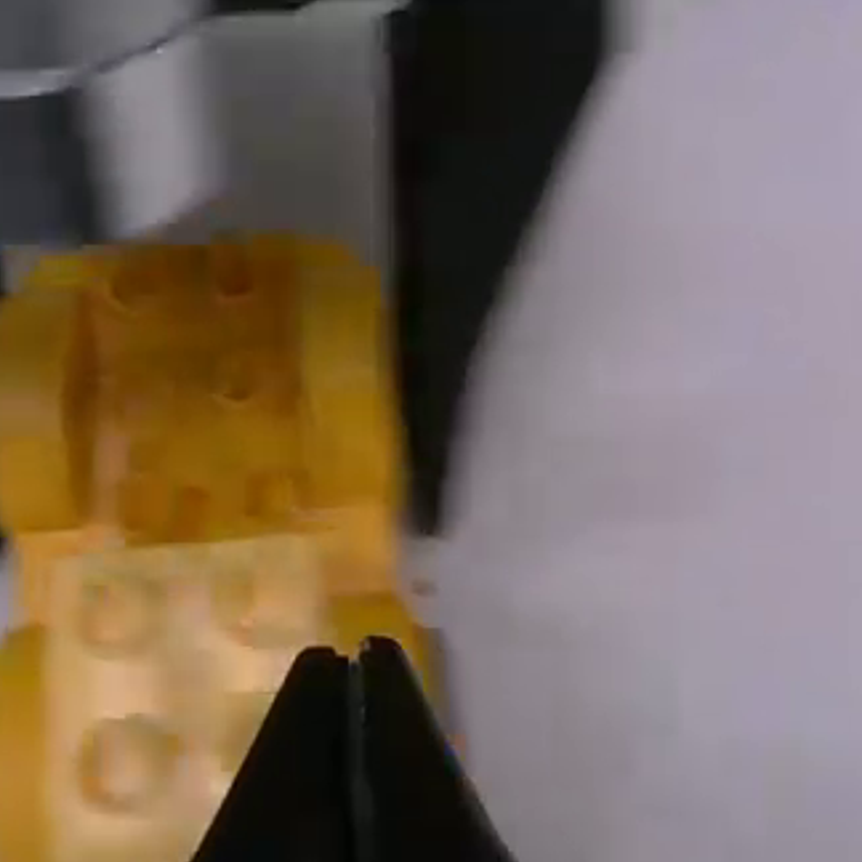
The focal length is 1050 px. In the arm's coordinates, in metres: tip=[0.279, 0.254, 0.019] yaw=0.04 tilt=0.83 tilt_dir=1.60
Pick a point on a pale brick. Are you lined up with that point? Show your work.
Pale brick: at (139, 738)
Spot straight below the gripper: (348, 703)
Offset right in the picture ~ -0.025 m
Offset up in the picture ~ -0.003 m
Picture right, in the arm's axes = (cos(yaw), sin(yaw)) = (cos(0.04), sin(0.04)) = (0.999, 0.040)
Picture up, in the arm's axes = (-sin(yaw), cos(yaw)) = (-0.040, 0.999)
Move = offset right * picture right + offset up * picture up = -0.025 * (0.999, 0.040) + (-0.003) * (-0.040, 0.999) = (-0.025, -0.004) m
Target = tip + move = (0.279, 0.254) + (-0.025, -0.004) = (0.254, 0.250) m
Distance to move = sqrt((-0.025)**2 + (-0.004)**2) = 0.025 m
Lined up (within 0.02 m)? 0.025 >= 0.02, so no
